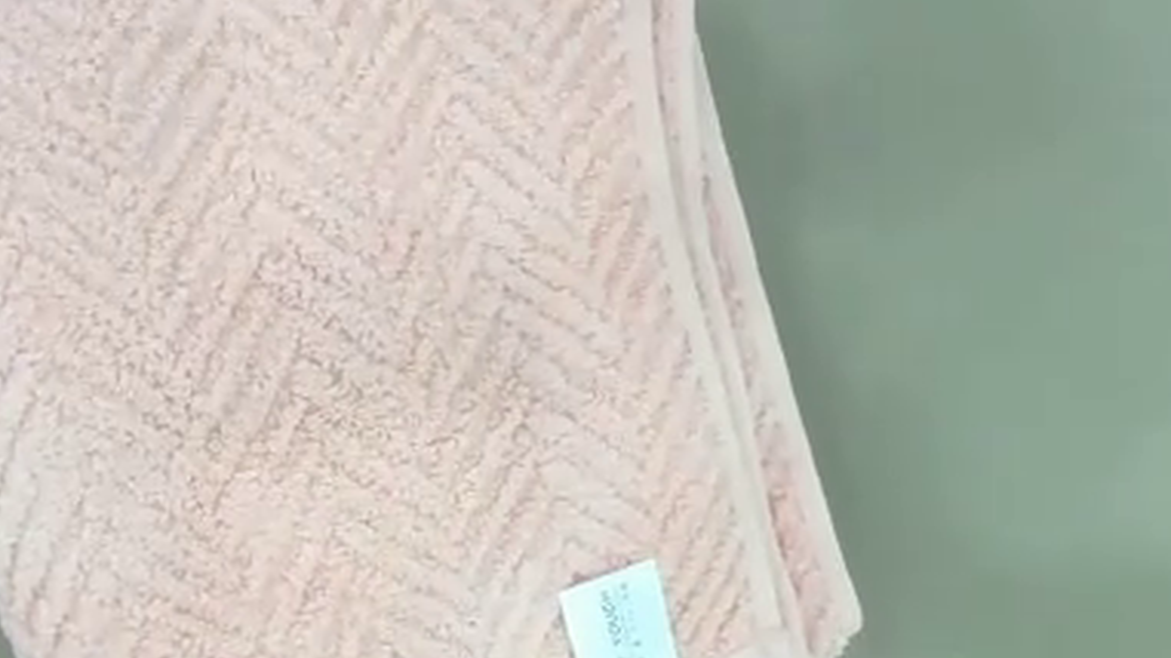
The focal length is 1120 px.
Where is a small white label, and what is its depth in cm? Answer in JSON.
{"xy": [625, 638], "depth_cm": 27.5}
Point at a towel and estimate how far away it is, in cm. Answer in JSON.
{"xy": [336, 290], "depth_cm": 24.0}
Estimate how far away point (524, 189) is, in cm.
25.5
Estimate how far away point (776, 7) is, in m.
0.348
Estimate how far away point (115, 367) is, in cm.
22.4
